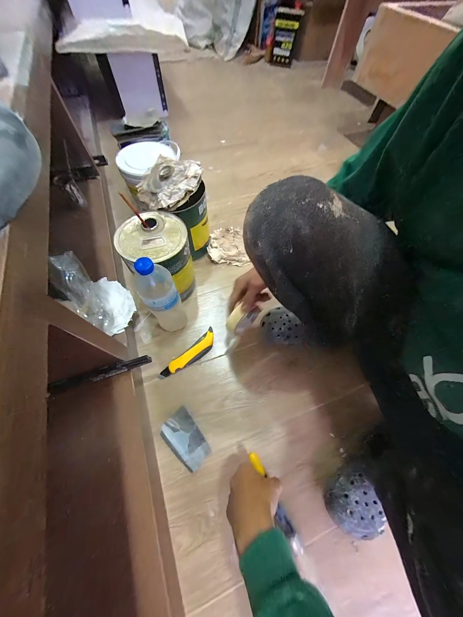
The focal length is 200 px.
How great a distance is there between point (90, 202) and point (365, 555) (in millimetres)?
1225

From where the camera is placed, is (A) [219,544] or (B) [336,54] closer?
(A) [219,544]

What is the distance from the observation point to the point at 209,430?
47.9 centimetres

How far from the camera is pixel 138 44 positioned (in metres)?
0.89

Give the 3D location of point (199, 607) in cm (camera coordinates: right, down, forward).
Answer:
(-5.6, 52.9, 35.9)

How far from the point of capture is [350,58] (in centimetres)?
140.5

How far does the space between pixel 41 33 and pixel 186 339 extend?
3.345 ft

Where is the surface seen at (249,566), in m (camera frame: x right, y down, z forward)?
(0.020, 0.287, 0.226)

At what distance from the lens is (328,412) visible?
505 mm

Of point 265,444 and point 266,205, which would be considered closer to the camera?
point 266,205

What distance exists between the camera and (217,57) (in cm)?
181.5

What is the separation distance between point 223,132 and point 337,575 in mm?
1872

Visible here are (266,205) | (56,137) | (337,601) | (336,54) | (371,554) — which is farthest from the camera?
(336,54)

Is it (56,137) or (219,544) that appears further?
(56,137)

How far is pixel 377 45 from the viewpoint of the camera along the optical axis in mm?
894

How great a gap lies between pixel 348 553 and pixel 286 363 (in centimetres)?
37.8

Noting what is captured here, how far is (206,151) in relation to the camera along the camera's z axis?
3.842 feet

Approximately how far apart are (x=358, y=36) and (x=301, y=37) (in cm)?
50.3

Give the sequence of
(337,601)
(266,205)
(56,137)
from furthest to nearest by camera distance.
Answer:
(56,137)
(337,601)
(266,205)

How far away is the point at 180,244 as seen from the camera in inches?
18.52

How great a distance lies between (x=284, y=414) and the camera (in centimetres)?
50.1

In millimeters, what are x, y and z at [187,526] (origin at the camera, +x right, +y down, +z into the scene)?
(-87, 433, 404)

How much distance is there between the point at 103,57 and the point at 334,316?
138.6cm
